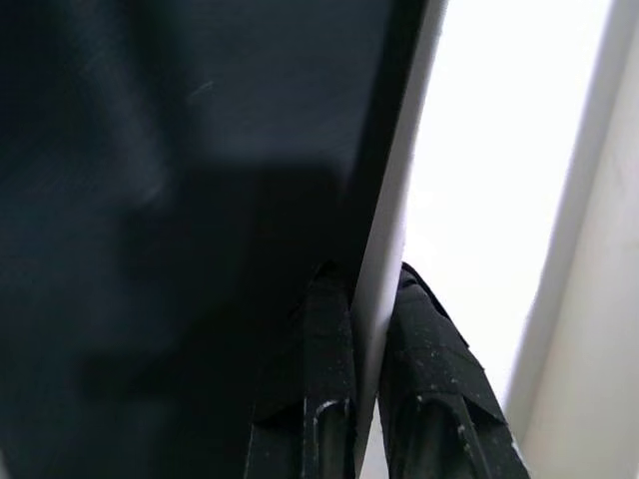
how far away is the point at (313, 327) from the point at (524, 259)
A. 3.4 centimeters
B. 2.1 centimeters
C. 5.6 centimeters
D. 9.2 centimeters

D.

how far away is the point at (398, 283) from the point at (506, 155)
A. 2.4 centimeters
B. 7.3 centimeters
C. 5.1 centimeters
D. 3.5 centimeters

B.

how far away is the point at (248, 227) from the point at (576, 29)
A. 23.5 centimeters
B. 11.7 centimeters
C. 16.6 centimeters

B.

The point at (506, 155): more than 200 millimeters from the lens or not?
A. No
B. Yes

A.

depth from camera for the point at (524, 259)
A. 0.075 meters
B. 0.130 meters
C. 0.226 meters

B.

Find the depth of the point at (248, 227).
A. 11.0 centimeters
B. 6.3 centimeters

A.

